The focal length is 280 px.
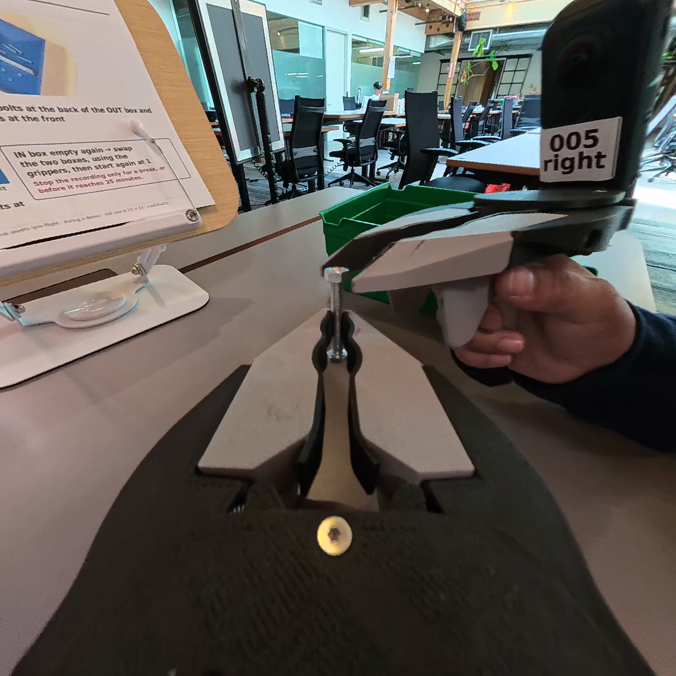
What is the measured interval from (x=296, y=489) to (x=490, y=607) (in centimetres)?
17.0

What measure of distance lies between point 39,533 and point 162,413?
0.094 metres

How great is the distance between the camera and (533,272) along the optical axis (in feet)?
0.447

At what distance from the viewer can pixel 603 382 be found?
0.189m

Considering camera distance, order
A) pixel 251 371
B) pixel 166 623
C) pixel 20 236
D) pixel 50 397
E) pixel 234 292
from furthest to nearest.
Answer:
pixel 234 292 > pixel 50 397 > pixel 20 236 > pixel 251 371 > pixel 166 623

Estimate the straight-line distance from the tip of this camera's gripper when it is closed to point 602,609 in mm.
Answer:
129

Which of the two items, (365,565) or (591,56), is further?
(591,56)

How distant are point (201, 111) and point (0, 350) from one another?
0.330 meters

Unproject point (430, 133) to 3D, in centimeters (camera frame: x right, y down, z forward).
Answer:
(67.7, -150.0, 208.5)

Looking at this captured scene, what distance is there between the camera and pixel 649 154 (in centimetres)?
449.1

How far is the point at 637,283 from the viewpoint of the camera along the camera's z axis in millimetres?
423

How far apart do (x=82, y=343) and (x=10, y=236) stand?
0.433 ft

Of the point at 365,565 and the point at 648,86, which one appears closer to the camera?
the point at 365,565

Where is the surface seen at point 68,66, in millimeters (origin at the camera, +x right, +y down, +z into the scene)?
(-224, -226, 236)

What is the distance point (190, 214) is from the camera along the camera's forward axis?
282mm

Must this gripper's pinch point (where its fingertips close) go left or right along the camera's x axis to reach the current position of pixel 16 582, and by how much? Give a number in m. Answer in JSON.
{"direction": "left", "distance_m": 0.177}

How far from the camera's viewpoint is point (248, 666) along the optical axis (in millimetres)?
37

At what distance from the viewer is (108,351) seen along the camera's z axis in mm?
303

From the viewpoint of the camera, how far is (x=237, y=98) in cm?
71.3

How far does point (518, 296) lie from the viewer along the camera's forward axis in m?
0.139

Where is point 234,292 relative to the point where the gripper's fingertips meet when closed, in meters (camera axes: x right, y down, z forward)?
(-0.144, -0.049, 0.244)

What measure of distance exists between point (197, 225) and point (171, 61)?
168mm

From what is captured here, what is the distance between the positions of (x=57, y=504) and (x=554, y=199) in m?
0.345

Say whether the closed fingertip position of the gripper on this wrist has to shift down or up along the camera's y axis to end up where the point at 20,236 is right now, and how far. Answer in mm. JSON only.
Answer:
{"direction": "up", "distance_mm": 61}

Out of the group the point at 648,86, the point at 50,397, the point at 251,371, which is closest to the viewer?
the point at 251,371

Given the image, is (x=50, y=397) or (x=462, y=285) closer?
(x=462, y=285)

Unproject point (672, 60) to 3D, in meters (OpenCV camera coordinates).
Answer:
(5.109, -4.239, 4.330)
